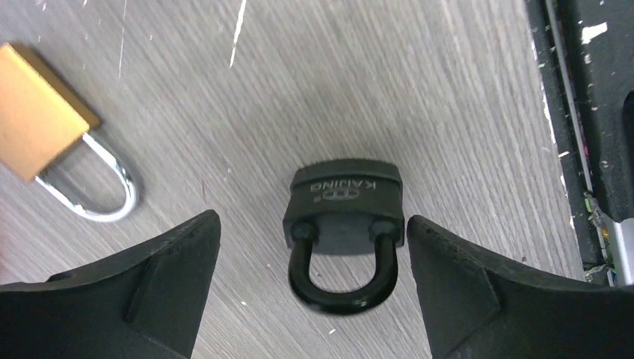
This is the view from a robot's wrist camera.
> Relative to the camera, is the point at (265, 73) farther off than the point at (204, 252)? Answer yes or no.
Yes.
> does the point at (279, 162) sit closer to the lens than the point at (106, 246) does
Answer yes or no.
Yes.
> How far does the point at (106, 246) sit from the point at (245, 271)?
Approx. 4.0 inches.
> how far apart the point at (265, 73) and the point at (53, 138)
Approx. 4.8 inches.
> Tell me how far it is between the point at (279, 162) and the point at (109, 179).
Approx. 4.4 inches.
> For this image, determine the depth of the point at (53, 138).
Approx. 6.8 inches.
